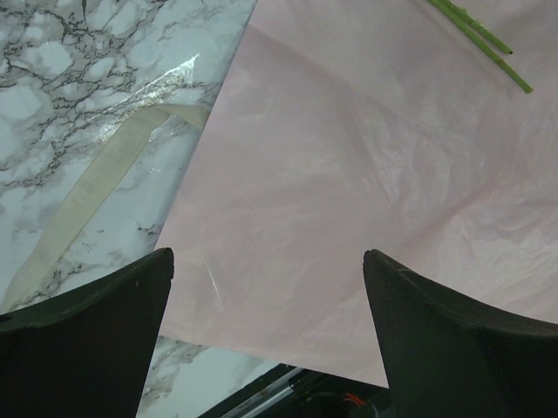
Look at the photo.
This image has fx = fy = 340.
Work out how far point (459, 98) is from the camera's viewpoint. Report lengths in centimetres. 31.2 cm
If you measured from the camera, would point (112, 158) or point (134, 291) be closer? point (134, 291)
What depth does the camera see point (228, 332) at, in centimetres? 36.2 cm
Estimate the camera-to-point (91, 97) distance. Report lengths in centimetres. 26.1 cm
